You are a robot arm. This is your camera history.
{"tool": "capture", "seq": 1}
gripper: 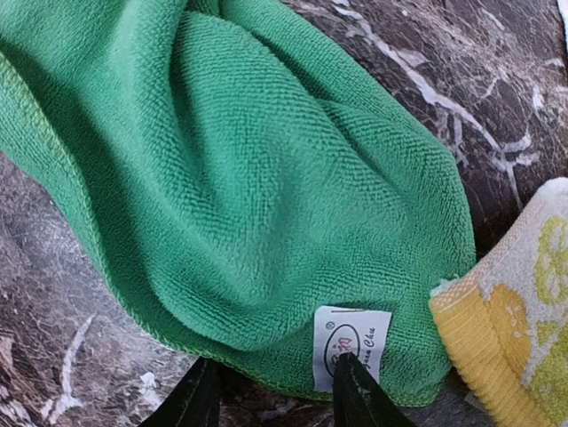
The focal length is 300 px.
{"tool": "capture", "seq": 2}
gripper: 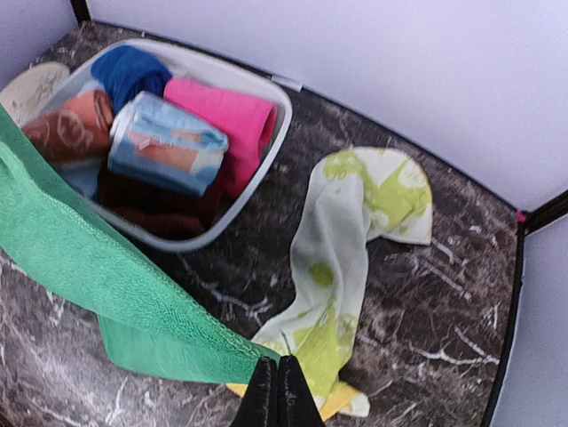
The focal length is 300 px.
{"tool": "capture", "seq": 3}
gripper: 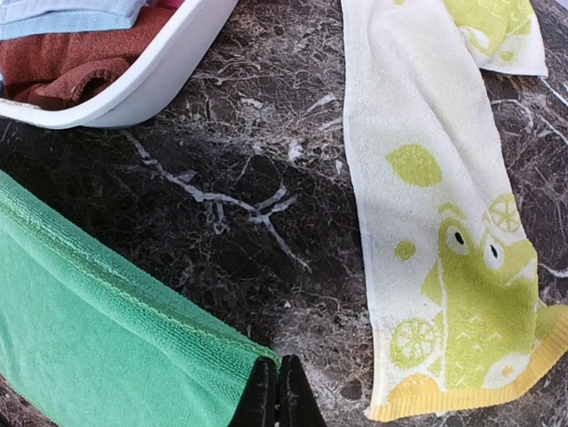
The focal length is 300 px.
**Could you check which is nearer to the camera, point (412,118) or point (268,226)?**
Point (412,118).

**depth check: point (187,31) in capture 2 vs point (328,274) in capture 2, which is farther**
Point (187,31) in capture 2.

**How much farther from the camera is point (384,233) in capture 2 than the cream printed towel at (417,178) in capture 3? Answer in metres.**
0.226 meters.

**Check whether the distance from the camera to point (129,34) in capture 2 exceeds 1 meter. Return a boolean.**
False

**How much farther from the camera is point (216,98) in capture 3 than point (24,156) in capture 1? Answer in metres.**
0.132 meters.

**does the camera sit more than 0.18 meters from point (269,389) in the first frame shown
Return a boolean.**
False

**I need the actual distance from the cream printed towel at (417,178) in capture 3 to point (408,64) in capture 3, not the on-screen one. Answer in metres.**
0.075 meters.

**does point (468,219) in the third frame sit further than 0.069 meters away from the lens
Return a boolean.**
True

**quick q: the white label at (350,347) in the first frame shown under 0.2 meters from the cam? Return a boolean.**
True

